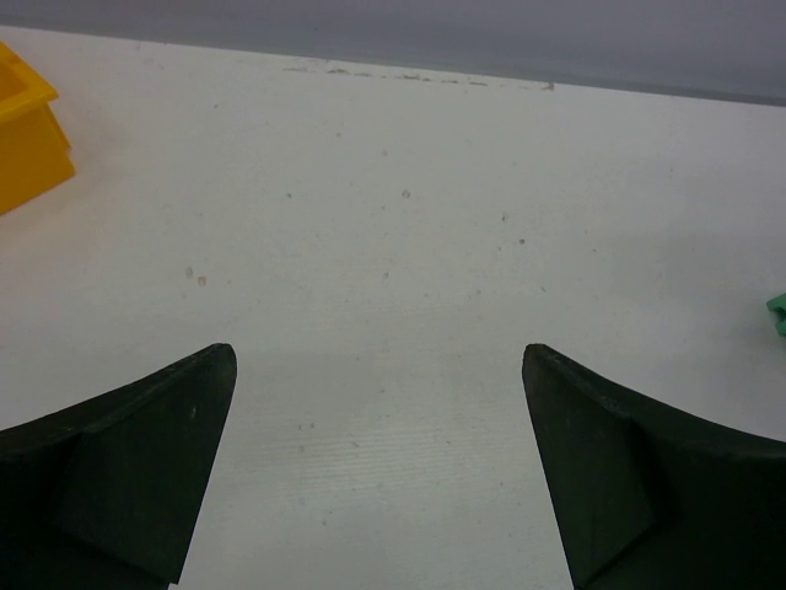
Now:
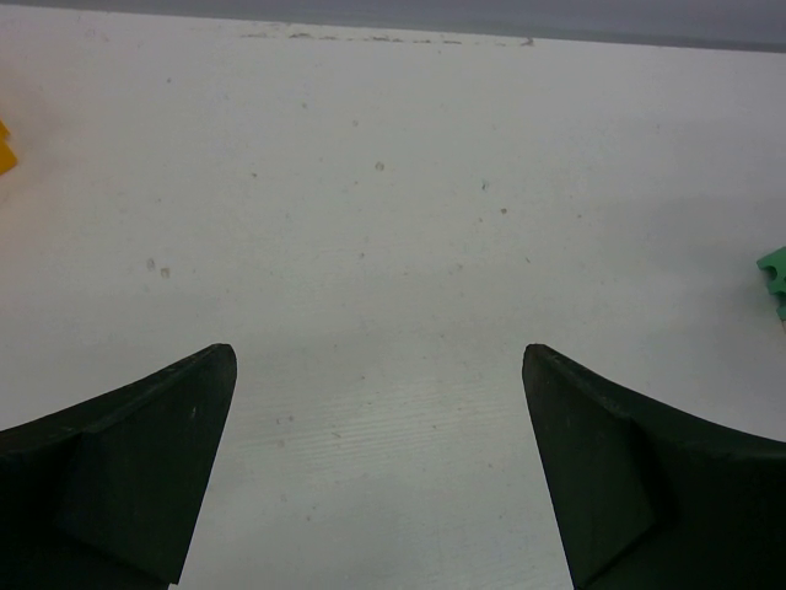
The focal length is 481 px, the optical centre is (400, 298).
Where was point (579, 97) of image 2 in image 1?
[596, 139]
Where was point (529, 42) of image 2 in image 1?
[550, 87]
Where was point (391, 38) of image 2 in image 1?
[421, 77]
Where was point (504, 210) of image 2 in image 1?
[522, 241]
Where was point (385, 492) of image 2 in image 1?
[398, 502]
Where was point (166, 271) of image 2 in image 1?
[203, 279]
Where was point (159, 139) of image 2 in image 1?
[203, 158]
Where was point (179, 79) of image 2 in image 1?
[225, 105]
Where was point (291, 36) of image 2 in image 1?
[329, 71]
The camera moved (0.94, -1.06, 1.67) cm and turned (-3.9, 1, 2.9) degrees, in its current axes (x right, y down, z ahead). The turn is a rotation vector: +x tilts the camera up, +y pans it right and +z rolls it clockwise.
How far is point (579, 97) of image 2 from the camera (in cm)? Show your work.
Match in image 1: (596, 139)
Lens distortion: small
With the camera's turn undone = (596, 139) rotated by (3.9, -1, -2.9) degrees = (582, 93)
Shift in y = 93 - 97 = -4 px, too small to triangulate
Depth ~ 47.6 cm
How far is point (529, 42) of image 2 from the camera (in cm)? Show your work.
Match in image 1: (550, 87)
Lens distortion: small
With the camera's turn undone = (550, 87) rotated by (3.9, -1, -2.9) degrees = (534, 40)
Shift in x = 534 - 529 = 5 px, too small to triangulate
Depth ~ 49.4 cm
